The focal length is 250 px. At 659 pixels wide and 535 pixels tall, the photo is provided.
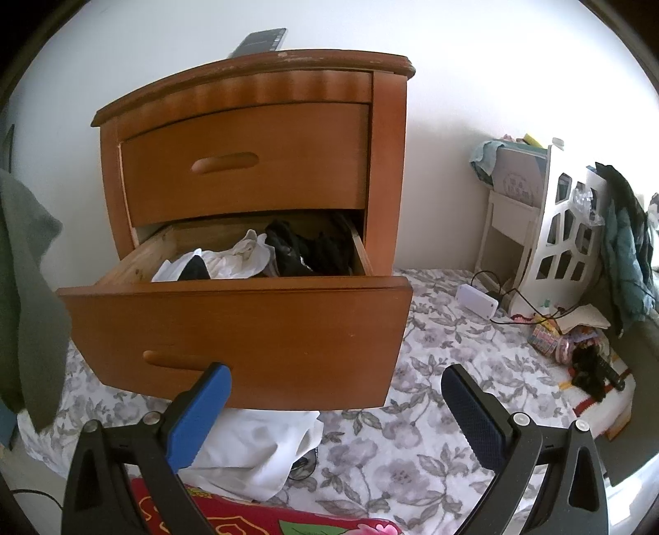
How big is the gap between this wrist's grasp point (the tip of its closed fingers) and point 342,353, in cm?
6.9

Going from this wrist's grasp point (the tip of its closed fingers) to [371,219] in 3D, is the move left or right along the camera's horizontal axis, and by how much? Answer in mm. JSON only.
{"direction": "right", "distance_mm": 50}

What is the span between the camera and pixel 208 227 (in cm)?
43.4

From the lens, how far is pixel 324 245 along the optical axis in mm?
309

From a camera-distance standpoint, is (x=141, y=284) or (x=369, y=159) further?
(x=369, y=159)

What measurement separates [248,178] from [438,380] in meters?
0.449

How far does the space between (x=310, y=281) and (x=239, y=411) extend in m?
0.239

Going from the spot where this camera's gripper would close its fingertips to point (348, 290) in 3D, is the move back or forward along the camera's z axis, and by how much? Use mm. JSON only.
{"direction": "forward", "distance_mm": 37}

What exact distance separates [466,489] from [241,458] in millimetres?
307

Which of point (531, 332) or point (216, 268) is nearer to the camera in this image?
point (216, 268)

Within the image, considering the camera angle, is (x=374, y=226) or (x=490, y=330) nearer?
(x=374, y=226)

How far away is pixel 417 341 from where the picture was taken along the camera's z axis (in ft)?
1.630

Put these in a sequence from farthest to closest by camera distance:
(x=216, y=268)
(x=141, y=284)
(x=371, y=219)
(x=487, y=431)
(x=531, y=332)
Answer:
1. (x=531, y=332)
2. (x=371, y=219)
3. (x=216, y=268)
4. (x=141, y=284)
5. (x=487, y=431)

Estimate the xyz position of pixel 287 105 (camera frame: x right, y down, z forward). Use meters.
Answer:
(-0.058, -0.232, 0.253)

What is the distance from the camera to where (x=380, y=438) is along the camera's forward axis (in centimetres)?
32.0

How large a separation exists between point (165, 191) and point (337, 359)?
1.103ft

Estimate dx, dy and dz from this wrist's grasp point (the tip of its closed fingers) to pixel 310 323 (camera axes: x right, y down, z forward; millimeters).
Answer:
(-18, -13, 50)

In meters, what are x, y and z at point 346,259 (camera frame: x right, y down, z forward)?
(0.015, -0.036, 0.305)

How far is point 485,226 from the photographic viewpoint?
0.712m

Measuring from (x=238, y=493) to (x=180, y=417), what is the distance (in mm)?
269

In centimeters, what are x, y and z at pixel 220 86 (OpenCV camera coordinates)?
(-14.6, -26.3, 22.3)

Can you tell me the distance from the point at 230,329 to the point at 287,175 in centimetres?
21.9

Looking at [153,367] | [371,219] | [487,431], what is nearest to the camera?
[487,431]

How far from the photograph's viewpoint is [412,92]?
522 millimetres

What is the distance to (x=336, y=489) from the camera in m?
0.252

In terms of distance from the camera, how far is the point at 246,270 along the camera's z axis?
0.280 metres

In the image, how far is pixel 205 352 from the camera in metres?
0.190
